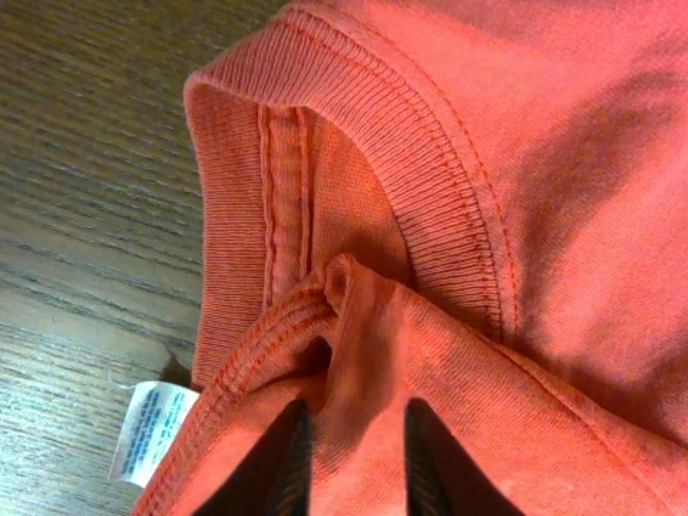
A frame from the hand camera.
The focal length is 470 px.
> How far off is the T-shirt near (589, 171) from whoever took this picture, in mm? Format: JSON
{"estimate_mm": 105}
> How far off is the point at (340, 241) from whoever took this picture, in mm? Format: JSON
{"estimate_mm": 111}
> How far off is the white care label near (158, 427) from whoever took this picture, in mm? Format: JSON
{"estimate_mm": 124}
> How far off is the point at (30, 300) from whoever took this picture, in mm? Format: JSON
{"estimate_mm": 120}
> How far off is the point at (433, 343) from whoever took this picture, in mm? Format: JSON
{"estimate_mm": 107}
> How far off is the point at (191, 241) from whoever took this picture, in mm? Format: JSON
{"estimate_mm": 115}
